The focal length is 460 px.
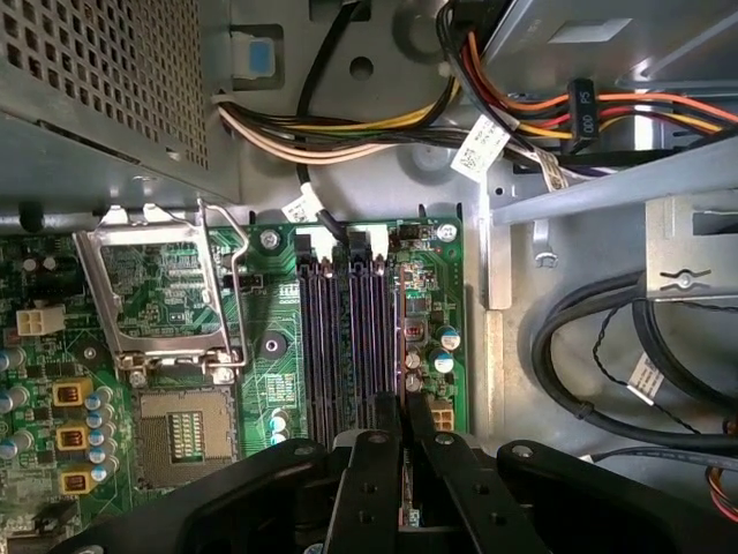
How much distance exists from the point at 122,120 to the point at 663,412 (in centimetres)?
23.7

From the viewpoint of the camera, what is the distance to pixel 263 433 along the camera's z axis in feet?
0.629

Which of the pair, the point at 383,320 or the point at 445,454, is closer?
the point at 445,454

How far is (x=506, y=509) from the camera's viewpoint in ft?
0.264

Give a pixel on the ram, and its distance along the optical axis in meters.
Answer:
[400,335], 0.185 meters

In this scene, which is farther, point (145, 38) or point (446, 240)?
point (446, 240)

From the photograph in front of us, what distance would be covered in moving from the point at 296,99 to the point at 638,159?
138 millimetres

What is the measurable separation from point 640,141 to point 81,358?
252 mm

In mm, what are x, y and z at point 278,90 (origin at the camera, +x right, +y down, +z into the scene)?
(-38, -80, 190)

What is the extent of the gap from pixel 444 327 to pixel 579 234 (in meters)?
0.076

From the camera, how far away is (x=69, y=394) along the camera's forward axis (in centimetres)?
18.1

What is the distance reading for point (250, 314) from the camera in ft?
0.614

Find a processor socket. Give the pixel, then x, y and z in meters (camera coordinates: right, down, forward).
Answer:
(174,290), at (-0.080, 0.003, 0.185)

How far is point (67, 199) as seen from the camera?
0.148m

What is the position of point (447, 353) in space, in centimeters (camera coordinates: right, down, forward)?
(3.2, 2.9, 18.5)

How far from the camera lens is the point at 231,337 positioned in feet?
0.612

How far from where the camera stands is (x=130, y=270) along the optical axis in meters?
0.183

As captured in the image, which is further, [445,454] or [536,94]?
[536,94]

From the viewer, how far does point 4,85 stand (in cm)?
6.2
